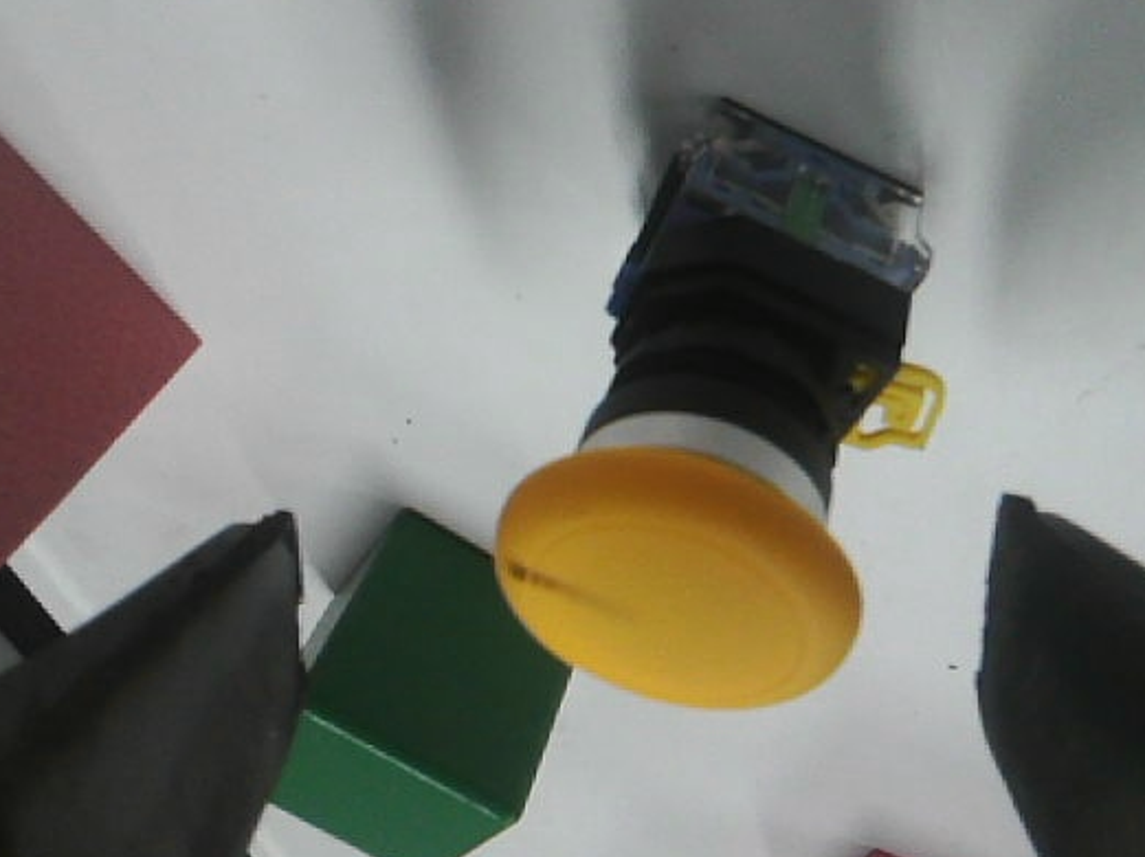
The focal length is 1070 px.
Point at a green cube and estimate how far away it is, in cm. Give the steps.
Location: (436, 697)
Edges: (313, 641), (538, 760)
Apparent size = sqrt((538 - 313)^2 + (760 - 641)^2) = 255 px
Actual size ≈ 5.0 cm
Distance from the camera = focal length * actual size / apparent size = 1070 * 5.0 / 255 = 21.0 cm
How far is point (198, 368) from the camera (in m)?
0.22
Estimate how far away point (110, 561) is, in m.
0.28
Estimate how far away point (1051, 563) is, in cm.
9.8
